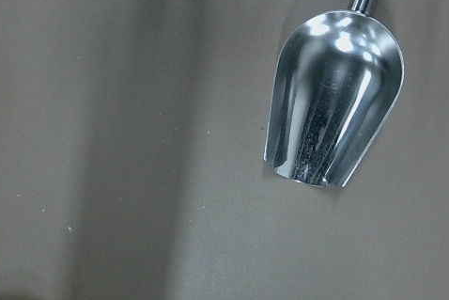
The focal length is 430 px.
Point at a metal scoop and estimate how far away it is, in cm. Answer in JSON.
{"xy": [340, 68], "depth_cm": 34.8}
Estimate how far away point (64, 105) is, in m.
0.366
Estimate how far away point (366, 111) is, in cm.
34.5
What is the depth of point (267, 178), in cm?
37.2
